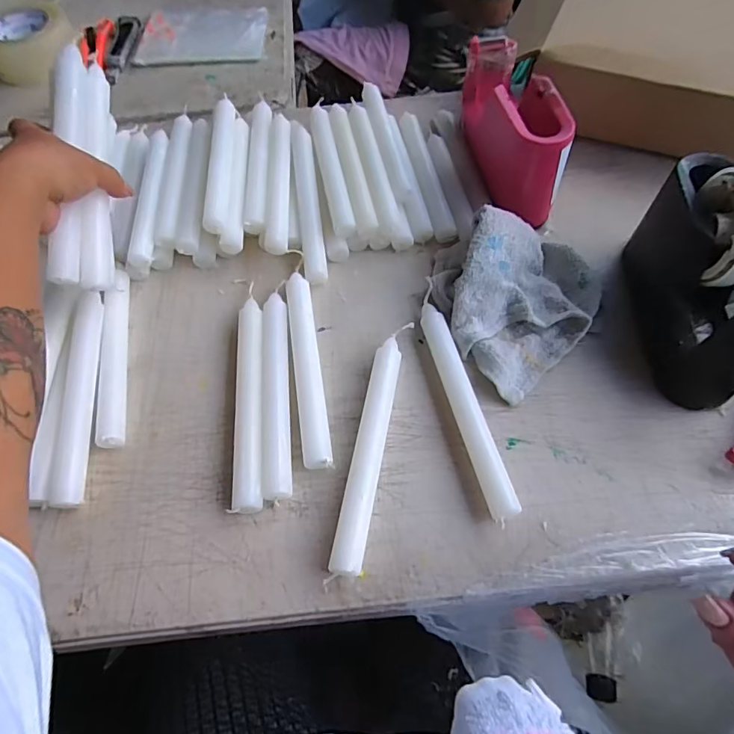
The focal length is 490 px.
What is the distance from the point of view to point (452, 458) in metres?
0.386

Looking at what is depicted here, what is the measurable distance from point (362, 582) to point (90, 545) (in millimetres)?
208

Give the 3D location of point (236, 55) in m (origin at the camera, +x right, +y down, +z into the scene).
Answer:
(-0.186, -0.445, 0.696)

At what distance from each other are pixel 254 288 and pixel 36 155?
19.9cm

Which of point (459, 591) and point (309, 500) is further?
point (309, 500)

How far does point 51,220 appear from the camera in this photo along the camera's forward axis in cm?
36.2

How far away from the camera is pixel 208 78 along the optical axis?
67.2 cm

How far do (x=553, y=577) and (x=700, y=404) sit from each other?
18.7cm

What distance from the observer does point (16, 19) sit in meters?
0.693

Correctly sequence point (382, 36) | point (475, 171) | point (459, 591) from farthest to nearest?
point (382, 36), point (475, 171), point (459, 591)

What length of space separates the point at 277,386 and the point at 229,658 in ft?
0.961

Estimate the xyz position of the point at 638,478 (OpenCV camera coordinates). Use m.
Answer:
(0.206, 0.085, 0.370)

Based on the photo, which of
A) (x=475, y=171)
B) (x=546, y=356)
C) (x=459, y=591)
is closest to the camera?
(x=459, y=591)

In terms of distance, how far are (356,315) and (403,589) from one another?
245 millimetres

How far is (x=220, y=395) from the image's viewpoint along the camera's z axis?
0.426 metres

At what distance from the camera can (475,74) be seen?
526 mm

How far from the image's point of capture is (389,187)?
1.665 ft

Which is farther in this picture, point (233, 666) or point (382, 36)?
point (382, 36)

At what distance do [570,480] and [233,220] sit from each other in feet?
1.261

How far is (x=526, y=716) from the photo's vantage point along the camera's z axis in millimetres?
240

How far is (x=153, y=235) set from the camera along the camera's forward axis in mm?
489

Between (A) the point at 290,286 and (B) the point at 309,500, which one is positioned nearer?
(B) the point at 309,500

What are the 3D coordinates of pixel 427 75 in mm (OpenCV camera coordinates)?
(126, -611, 1022)
